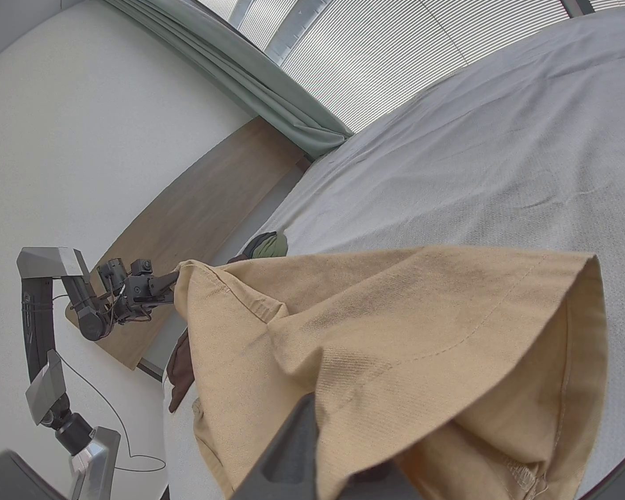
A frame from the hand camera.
<question>Now determine: point (348,94) or point (253,124), which is farther from the camera?</question>
<answer>point (253,124)</answer>
<question>Please estimate how far point (307,206) lies from point (458,238). Give it in cm.</question>
<answer>54.3</answer>
<question>Measure the straight-line distance from point (313,263) to point (351,96). Give it in cm.</question>
<answer>124.1</answer>
<question>Report the depth value at point (313,263). Give it in cm.</question>
<answer>22.0</answer>
